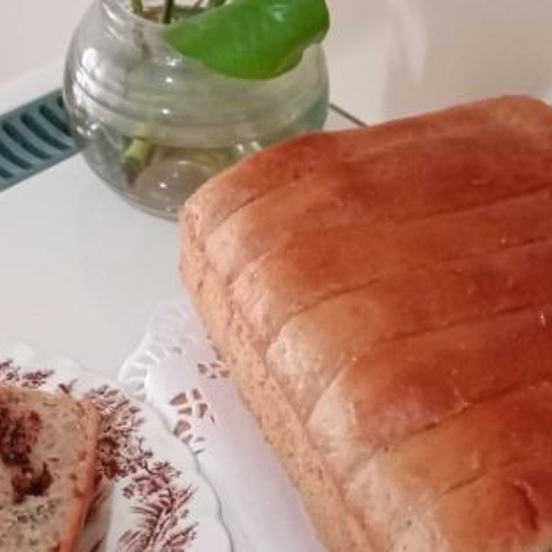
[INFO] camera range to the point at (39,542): 24 in
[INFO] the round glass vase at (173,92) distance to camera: 28 in
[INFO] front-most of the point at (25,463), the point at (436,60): The point at (25,463)
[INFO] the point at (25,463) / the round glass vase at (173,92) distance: 6 in
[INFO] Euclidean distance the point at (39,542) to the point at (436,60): 11 in
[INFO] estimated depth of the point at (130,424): 25 in
